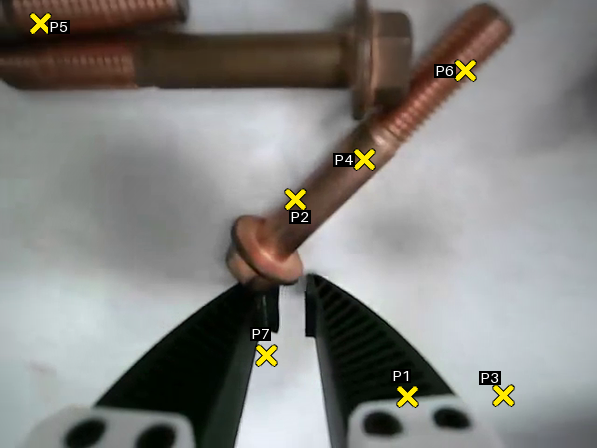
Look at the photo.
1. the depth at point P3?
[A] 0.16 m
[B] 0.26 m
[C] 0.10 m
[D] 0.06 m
A
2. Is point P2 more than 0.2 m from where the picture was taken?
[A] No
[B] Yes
A
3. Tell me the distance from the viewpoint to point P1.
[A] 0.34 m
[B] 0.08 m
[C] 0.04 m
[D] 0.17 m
B
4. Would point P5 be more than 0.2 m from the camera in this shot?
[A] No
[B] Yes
A
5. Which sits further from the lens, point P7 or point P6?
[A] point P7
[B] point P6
A
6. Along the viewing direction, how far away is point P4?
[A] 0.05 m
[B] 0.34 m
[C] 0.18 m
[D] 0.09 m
D
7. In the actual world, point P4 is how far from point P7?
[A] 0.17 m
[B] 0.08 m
B
